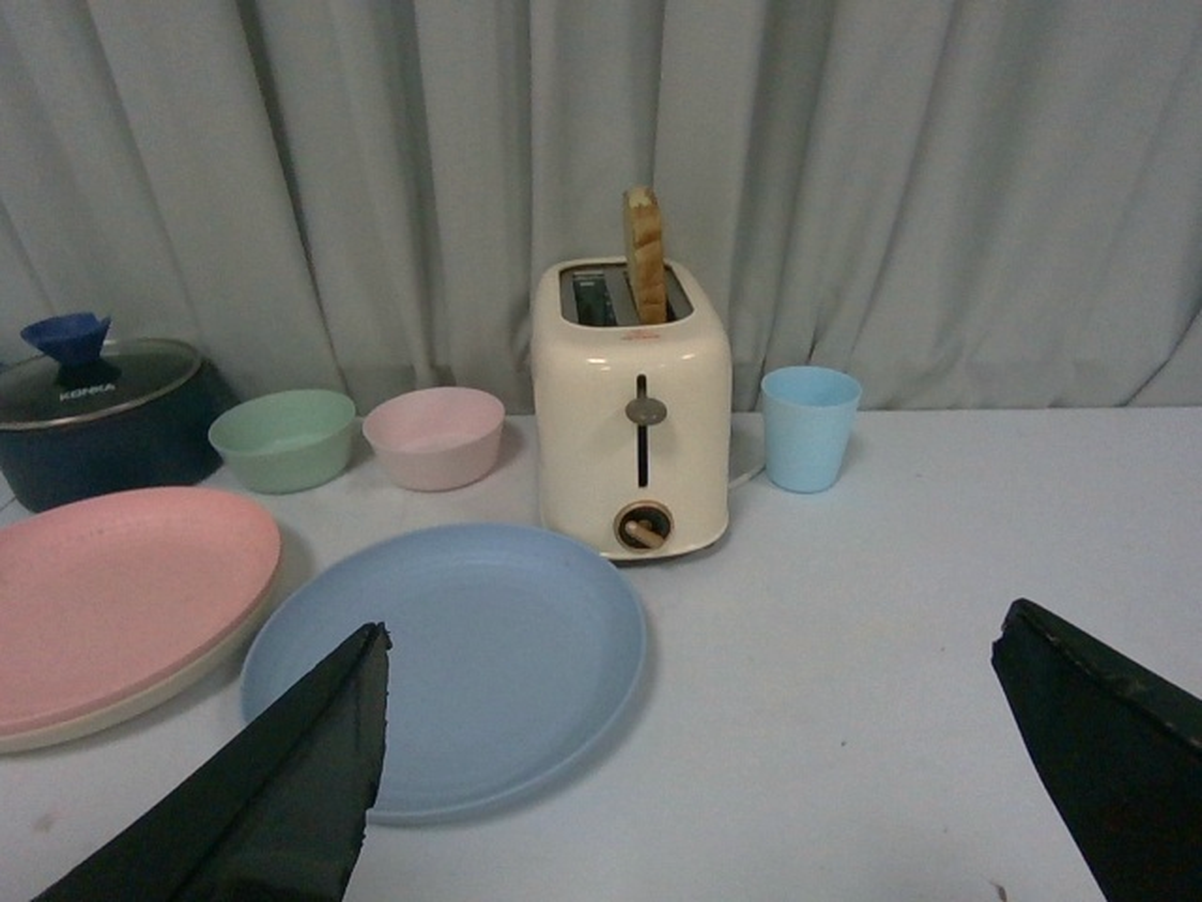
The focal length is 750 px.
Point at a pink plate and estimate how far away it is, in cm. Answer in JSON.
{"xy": [132, 590], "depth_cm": 50.9}
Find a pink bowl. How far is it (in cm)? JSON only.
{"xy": [447, 450], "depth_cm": 59.3}
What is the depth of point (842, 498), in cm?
59.7
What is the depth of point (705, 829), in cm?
35.7
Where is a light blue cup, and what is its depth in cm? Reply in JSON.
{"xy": [799, 468], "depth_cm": 59.1}
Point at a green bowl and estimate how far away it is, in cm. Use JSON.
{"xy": [293, 455], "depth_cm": 59.8}
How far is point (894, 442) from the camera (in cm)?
67.1
